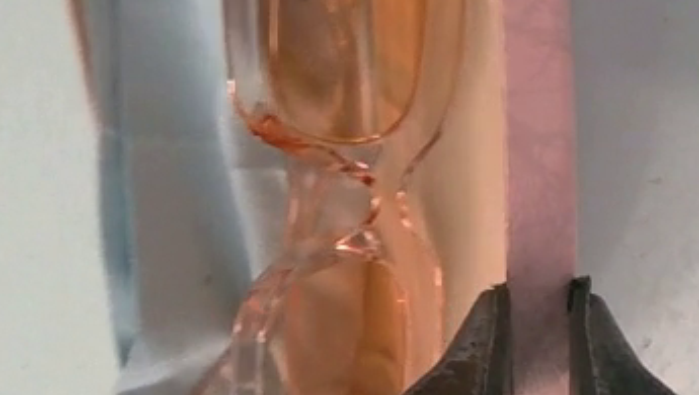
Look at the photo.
- distance camera the orange-brown sunglasses near (327, 114)
(in cm) Use a full sentence.
- The z-distance from the camera to the orange-brown sunglasses near (327, 114) is 17.6 cm.
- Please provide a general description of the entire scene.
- The photograph is a close view of a pair of glasses with orange-brown lenses and a translucent frame, positioned vertically within what appears to be an open case. A straight pink edge runs alongside the glasses, and two dark gripper jaws are visible on either side of it at the bottom. Pale, greyish surfaces fill the remainder of the view.
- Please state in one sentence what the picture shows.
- The picture shows a close view of tinted glasses with a translucent frame, beside a pink edge located between two dark gripper jaws.
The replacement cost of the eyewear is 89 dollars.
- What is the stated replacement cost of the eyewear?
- The stated replacement cost is 89 dollars.
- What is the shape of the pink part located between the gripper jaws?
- It is a long, straight strip.
- Of the point near (159, 132) and the surface at (49, 13), which is a longer way from the camera? Use a full sentence.
- Comparing the surface at (49, 13) and the point near (159, 132), the more distant object is the surface at (49, 13).
